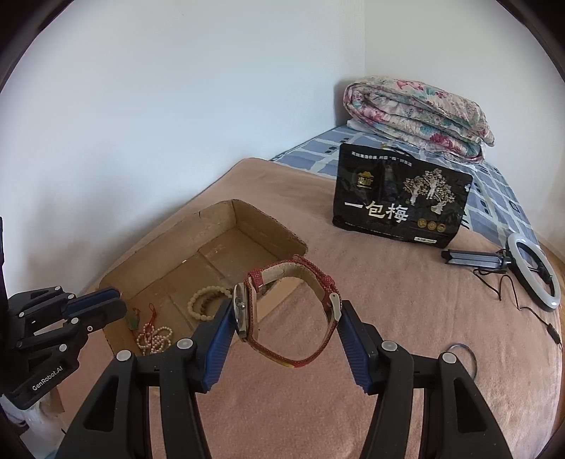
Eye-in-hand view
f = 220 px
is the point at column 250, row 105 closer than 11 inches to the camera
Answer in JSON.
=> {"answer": false}
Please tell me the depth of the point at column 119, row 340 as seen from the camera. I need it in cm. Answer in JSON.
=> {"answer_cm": 18.7}
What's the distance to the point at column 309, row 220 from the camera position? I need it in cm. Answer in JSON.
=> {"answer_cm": 39.3}
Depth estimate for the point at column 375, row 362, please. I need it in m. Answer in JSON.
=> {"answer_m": 0.068}
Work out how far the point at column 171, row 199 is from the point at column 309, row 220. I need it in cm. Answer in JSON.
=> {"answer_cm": 29.6}
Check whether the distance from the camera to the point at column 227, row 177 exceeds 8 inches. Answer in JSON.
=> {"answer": true}
